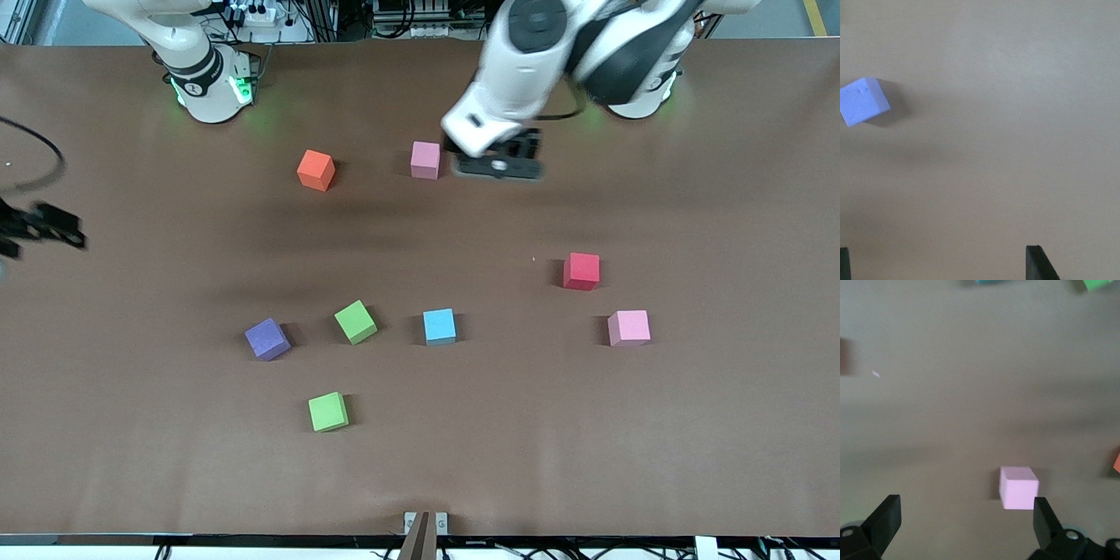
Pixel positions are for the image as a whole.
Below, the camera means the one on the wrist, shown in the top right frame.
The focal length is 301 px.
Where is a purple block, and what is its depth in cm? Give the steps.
Pixel: (860, 100)
Endpoints: (840, 111), (881, 90)
Size in the image = √((881 - 840)² + (111 - 90)²) = 46 px
True size ≈ 7.5 cm
Depth = focal length · true size / size in the image = 301 · 7.5 / 46 = 49.1 cm
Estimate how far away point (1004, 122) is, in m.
0.522
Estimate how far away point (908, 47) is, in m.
0.503
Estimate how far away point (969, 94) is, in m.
0.515
